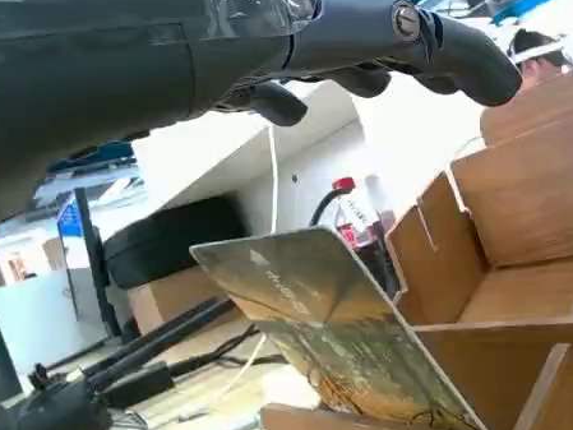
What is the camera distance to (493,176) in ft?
0.658

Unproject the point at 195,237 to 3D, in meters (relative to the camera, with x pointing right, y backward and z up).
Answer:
(-0.151, -0.979, -0.040)

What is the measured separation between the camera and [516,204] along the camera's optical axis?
196 mm

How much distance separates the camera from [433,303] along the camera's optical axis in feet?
0.624

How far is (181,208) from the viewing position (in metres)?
0.985

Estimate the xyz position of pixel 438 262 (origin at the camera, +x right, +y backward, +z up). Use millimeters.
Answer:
(57, -198, -18)

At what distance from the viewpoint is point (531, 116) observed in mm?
206

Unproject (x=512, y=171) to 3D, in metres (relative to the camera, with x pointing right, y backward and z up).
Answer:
(0.084, -0.194, 0.016)

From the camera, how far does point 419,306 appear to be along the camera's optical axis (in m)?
0.186

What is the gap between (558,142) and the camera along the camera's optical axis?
17.8 cm

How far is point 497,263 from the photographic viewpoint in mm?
209

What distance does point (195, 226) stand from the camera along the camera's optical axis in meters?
0.978
